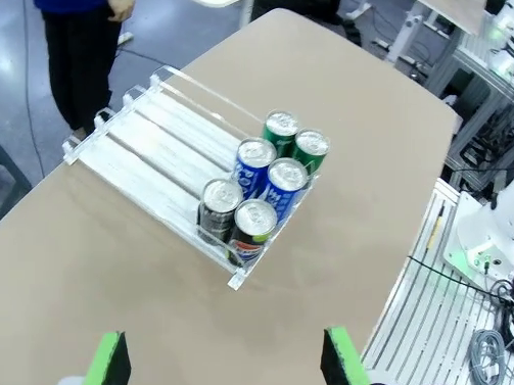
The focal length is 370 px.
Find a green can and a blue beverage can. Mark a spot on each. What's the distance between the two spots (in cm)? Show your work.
Green can: at (280, 129), depth ≈ 51.3 cm
Blue beverage can: at (255, 154), depth ≈ 48.7 cm
Offset across the image ≈ 5.7 cm
Depth offset = 51.3 - 48.7 = 2.6 cm
Straight-line distance = √(offset across the image² + depth offset²) = √(5.7² + 2.6²) = 6.3 cm
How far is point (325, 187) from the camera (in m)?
0.654
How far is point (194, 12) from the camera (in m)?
2.386
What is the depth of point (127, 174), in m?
0.609
